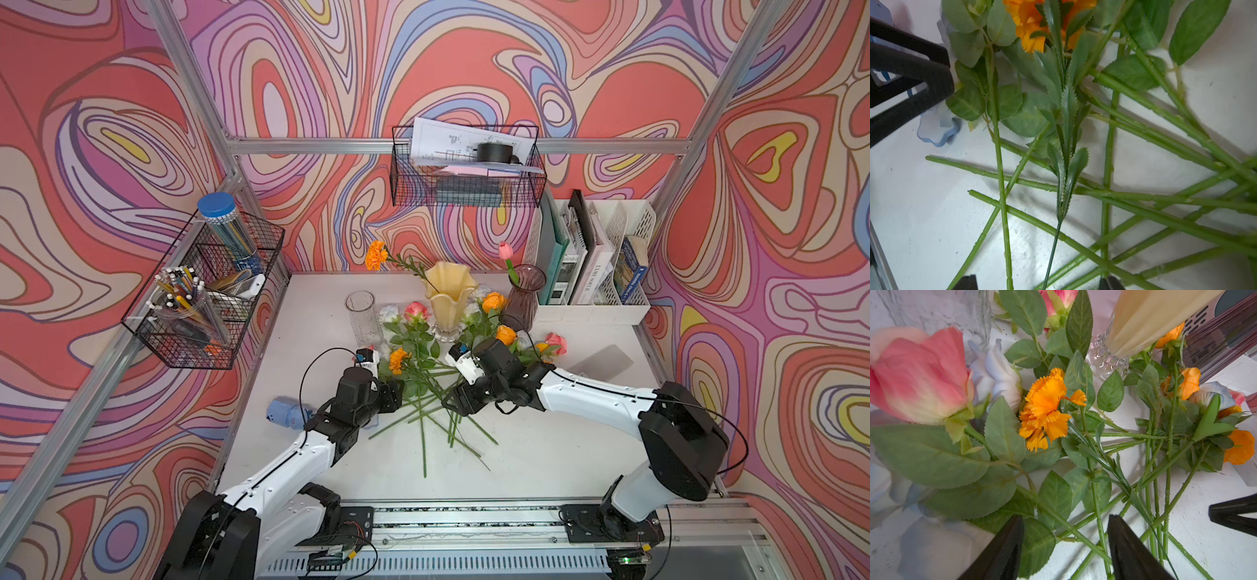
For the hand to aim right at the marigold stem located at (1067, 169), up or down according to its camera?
Up
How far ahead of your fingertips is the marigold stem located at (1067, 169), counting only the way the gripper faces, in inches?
2.8 inches
